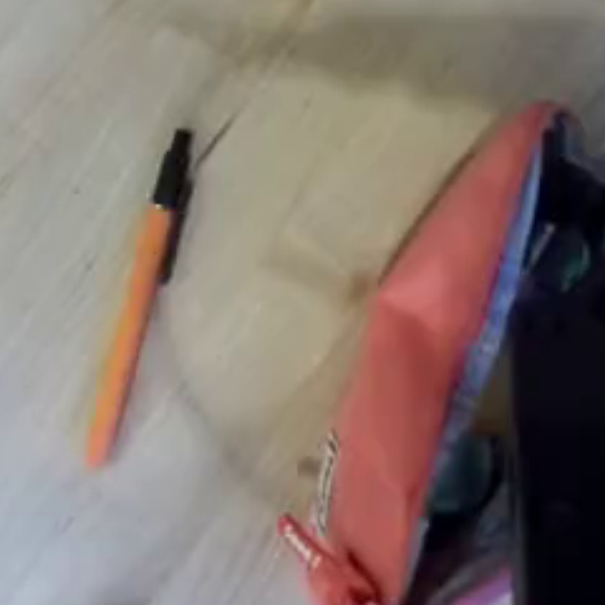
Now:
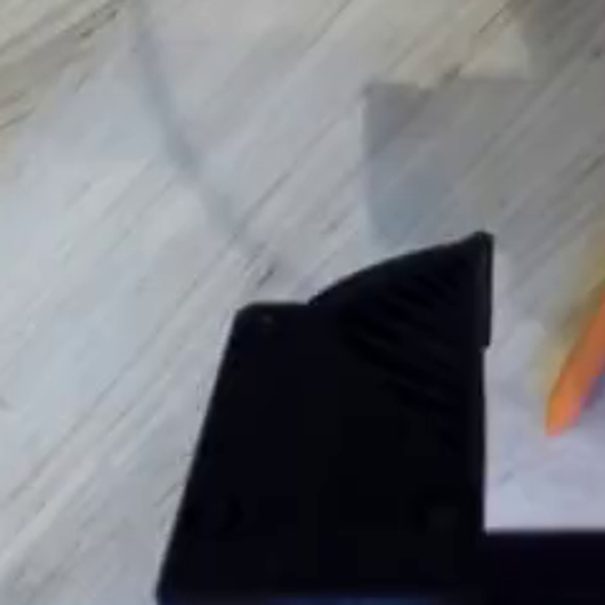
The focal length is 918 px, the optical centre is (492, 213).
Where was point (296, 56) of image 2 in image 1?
out of view
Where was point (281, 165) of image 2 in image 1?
out of view
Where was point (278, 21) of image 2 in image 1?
out of view
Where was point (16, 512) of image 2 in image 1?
out of view
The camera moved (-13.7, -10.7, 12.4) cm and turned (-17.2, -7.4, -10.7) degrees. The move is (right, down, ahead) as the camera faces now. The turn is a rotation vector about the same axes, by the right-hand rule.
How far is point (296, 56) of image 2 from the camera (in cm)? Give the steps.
Match in image 1: out of view, so can't triangulate
Depth by eye ~ 25.8 cm
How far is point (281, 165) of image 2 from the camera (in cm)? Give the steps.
Match in image 1: out of view, so can't triangulate
Depth by eye ~ 26.8 cm
